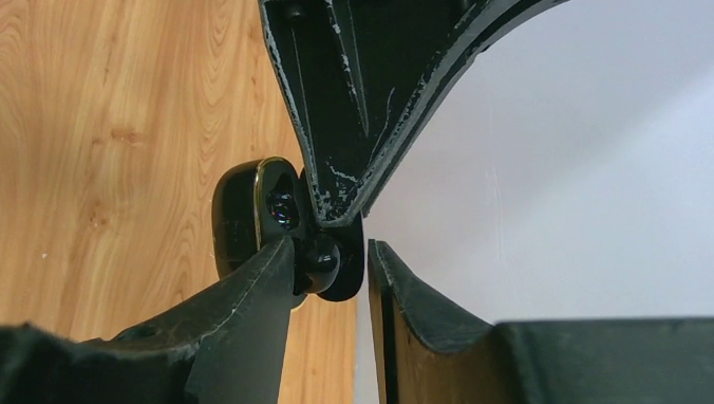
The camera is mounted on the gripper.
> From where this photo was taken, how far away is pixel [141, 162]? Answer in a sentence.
Along the camera's viewing axis, pixel [141, 162] is 18.4 in out.
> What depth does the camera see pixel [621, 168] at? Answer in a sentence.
Pixel [621, 168] appears at a camera distance of 22.7 in.
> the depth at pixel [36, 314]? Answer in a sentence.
Looking through the camera, pixel [36, 314] is about 14.7 in away.
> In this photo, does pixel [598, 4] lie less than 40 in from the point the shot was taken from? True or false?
true
